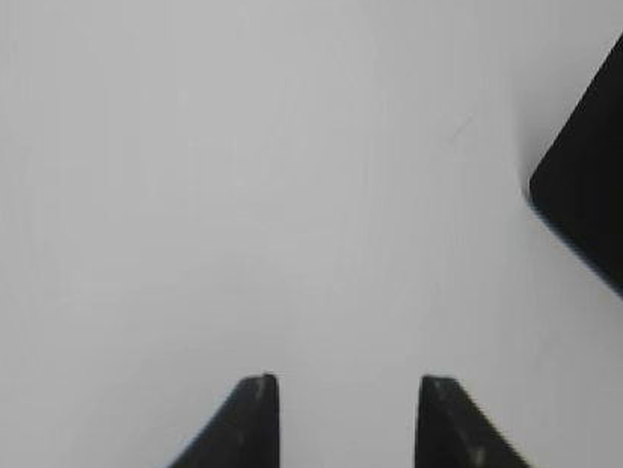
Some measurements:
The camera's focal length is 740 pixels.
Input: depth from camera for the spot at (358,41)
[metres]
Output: That's 0.589 metres.
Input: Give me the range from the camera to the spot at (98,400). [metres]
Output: I'd estimate 0.377 metres.
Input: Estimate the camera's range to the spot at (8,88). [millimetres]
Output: It's 535 millimetres away.
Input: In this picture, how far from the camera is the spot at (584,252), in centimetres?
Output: It's roughly 44.6 centimetres from the lens.
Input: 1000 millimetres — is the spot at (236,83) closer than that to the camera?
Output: Yes.
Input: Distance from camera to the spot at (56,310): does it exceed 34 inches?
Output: No.
